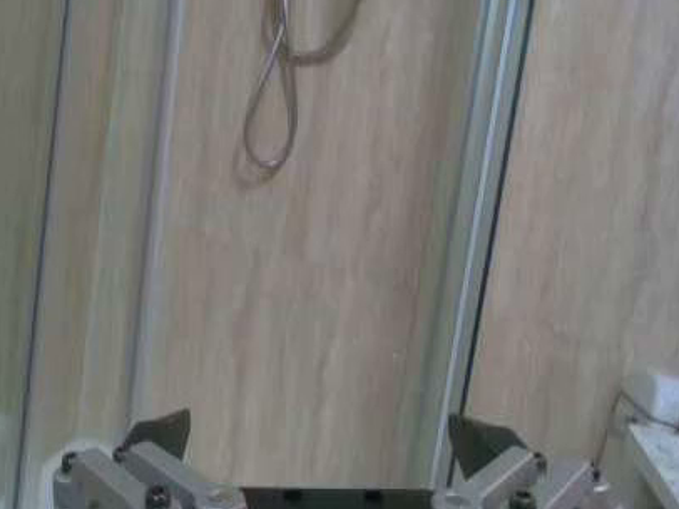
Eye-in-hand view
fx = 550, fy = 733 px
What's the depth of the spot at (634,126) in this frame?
Approximately 127.3 cm.
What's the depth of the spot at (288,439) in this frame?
Approximately 134.5 cm.
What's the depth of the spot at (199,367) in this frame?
Approximately 134.8 cm.
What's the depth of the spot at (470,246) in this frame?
Approximately 89.2 cm.
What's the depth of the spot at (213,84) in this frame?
Approximately 130.3 cm.
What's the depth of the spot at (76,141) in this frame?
Approximately 116.9 cm.
